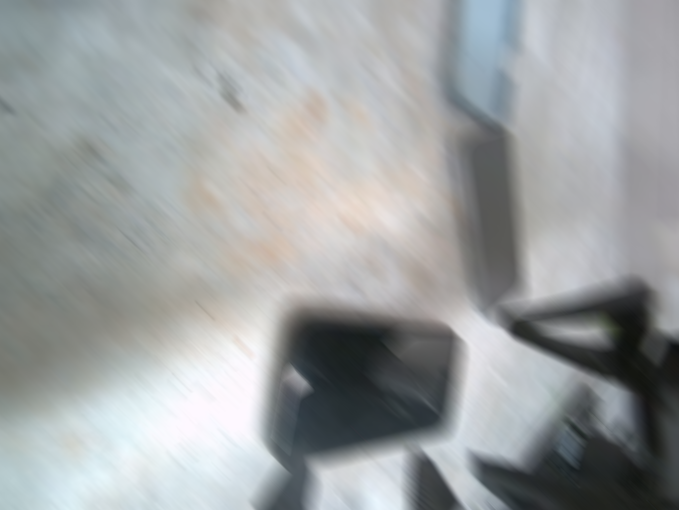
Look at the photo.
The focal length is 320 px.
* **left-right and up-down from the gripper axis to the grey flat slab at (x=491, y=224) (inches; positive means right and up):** [4.4, 0.2]
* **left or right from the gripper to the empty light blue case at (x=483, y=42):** right
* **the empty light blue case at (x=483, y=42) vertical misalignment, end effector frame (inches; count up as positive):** 5.2
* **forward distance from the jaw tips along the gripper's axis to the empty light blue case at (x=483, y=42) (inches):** 10.1
